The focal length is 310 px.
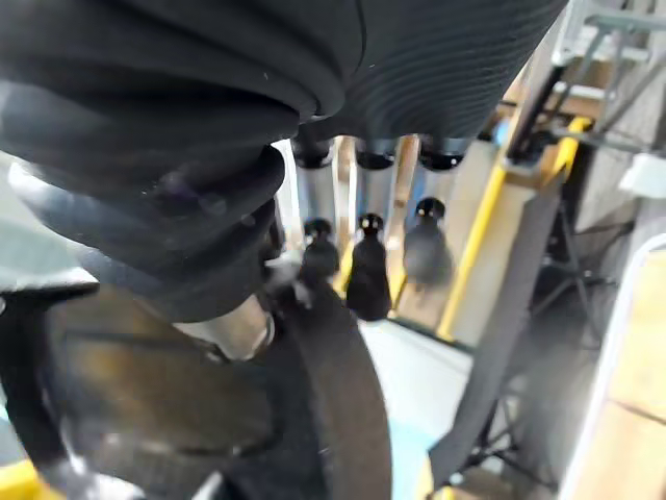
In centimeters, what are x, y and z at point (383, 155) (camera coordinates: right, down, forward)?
(2.2, -4.0, 11.7)

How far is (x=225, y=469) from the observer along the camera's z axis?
0.612 ft

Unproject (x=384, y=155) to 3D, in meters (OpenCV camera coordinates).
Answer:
(0.022, -0.040, 0.117)

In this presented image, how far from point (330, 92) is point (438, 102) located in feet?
0.10

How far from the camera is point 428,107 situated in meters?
0.08

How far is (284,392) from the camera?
153 mm

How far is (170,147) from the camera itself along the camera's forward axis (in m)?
0.05

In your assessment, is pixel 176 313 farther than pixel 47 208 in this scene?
Yes

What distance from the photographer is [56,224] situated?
0.208 ft

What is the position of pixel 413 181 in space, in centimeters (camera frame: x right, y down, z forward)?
(3.4, -3.1, 12.0)

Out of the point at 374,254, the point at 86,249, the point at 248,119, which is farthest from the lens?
the point at 374,254

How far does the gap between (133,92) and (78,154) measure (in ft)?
0.04

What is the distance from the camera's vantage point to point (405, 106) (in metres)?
0.08

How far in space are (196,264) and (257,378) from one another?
0.373ft

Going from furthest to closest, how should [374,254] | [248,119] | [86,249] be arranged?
[374,254], [86,249], [248,119]

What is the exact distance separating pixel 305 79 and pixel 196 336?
0.323 feet

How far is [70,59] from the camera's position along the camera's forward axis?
42 millimetres

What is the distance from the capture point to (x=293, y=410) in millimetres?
154

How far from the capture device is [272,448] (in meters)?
0.17

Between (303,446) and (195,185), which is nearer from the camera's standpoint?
(195,185)

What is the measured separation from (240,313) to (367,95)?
79 millimetres
